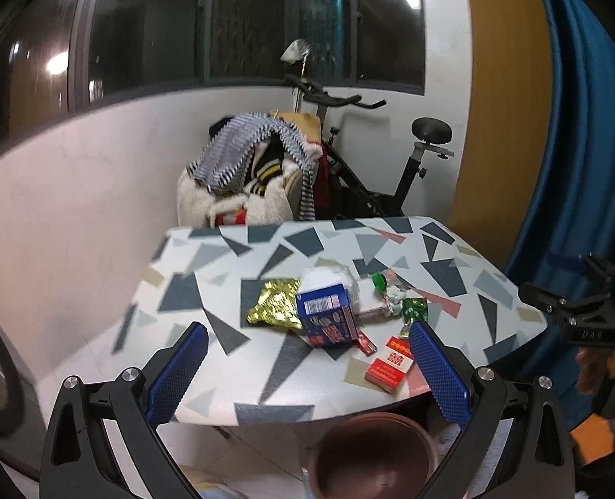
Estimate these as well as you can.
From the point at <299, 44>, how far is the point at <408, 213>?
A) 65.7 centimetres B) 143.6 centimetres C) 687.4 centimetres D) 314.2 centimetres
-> B
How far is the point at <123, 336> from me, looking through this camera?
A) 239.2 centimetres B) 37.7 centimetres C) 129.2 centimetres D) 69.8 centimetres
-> B
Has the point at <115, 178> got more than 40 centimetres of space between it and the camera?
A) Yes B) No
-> A
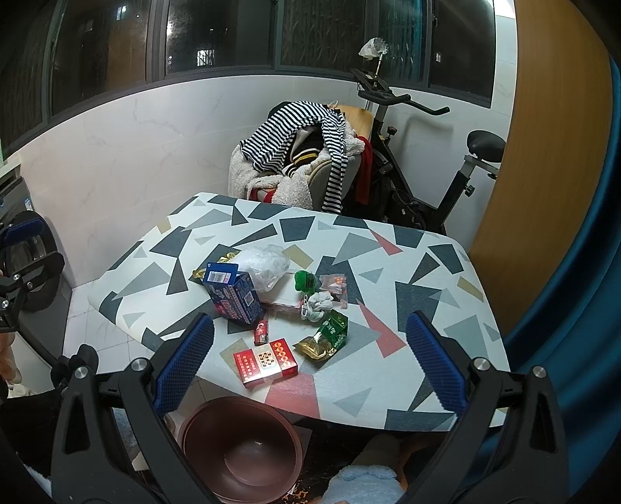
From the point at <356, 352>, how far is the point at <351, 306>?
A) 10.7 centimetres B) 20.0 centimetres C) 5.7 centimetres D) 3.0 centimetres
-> A
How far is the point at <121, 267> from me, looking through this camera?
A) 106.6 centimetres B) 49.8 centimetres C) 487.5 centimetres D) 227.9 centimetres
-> B
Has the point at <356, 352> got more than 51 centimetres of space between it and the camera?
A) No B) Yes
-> A
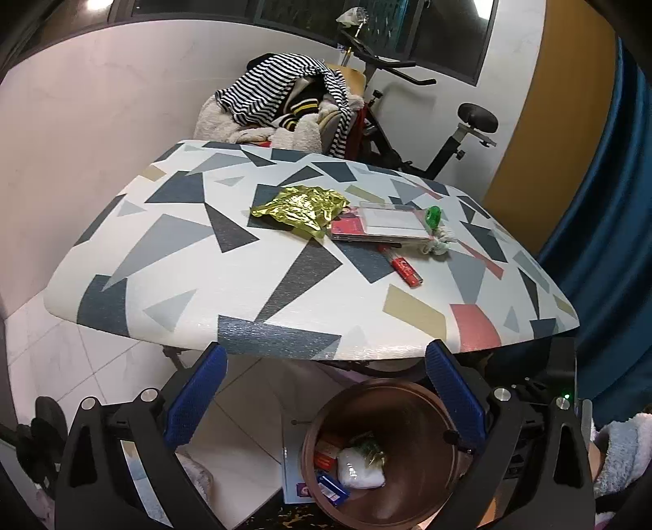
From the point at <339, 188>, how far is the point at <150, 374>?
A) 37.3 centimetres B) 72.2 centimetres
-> B
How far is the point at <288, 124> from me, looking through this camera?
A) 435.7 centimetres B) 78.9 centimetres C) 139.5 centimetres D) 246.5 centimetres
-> B
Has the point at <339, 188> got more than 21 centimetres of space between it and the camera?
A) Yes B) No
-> A
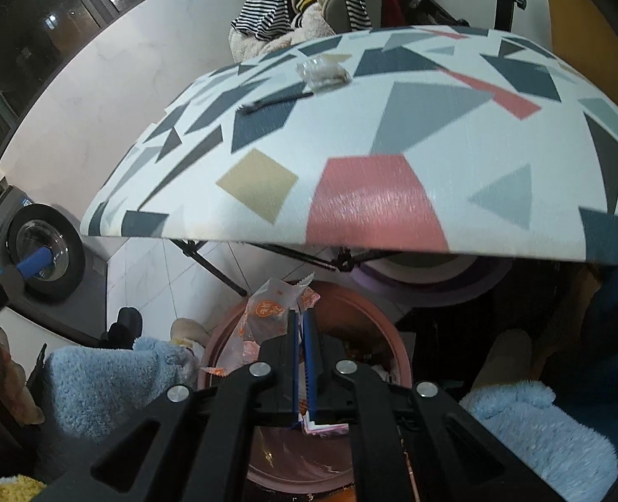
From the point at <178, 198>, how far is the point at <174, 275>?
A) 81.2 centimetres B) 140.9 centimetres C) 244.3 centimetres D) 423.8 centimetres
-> A
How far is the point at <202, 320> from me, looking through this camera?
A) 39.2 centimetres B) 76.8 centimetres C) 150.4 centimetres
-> B
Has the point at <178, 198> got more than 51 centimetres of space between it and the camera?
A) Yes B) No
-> B
